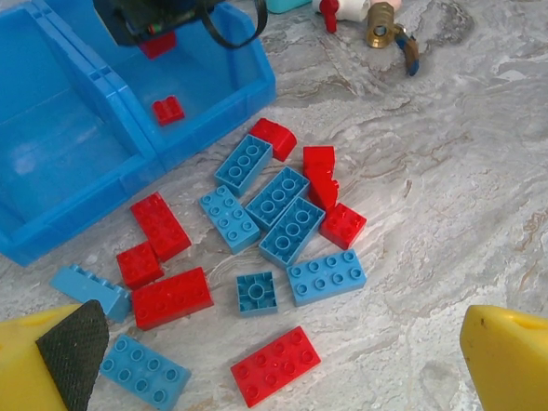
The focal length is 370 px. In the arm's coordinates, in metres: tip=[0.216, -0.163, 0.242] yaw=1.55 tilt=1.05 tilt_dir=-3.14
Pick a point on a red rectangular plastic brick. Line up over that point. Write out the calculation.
Red rectangular plastic brick: at (169, 239)
Where the gripper would land: (295, 400)
Gap right in the image ≈ -0.112 m
Gap up in the image ≈ 0.131 m
Image right, in the arm's axes = (cos(yaw), sin(yaw)) = (cos(1.55), sin(1.55)) = (0.021, 1.000)
Image up, in the arm's axes = (-sin(yaw), cos(yaw)) = (-1.000, 0.021)
Move = gap right * image right + gap up * image up = -0.112 * (0.021, 1.000) + 0.131 * (-1.000, 0.021) = (-0.133, -0.109) m
Goal = tip + move = (0.216, -0.163) + (-0.133, -0.109) = (0.083, -0.272) m
Distance to move = sqrt((-0.133)^2 + (-0.109)^2) = 0.172 m
Lined up to begin with (within 0.02 m)? 0.172 >= 0.02, so no
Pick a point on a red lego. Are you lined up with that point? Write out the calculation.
Red lego: at (268, 369)
Where the gripper would land: (295, 400)
Gap right in the image ≈ -0.019 m
Gap up in the image ≈ 0.020 m
Image right, in the arm's axes = (cos(yaw), sin(yaw)) = (cos(1.55), sin(1.55)) = (0.021, 1.000)
Image up, in the arm's axes = (-sin(yaw), cos(yaw)) = (-1.000, 0.021)
Move = gap right * image right + gap up * image up = -0.019 * (0.021, 1.000) + 0.020 * (-1.000, 0.021) = (-0.020, -0.019) m
Goal = tip + move = (0.216, -0.163) + (-0.020, -0.019) = (0.196, -0.182) m
Distance to move = sqrt((-0.020)^2 + (-0.019)^2) = 0.028 m
Lined up (within 0.02 m)? 0.028 >= 0.02, so no
